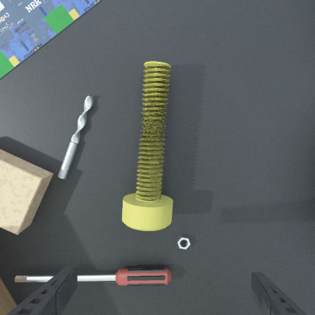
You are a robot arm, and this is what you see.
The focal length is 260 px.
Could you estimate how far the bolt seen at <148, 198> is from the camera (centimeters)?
19.2 centimeters
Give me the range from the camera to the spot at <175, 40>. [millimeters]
204 millimeters
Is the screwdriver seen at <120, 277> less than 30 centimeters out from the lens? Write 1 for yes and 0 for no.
1
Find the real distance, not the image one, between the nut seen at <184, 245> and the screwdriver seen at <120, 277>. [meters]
0.058 meters
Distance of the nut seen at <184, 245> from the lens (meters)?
0.223 meters
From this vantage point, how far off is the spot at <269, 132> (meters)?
0.213 meters
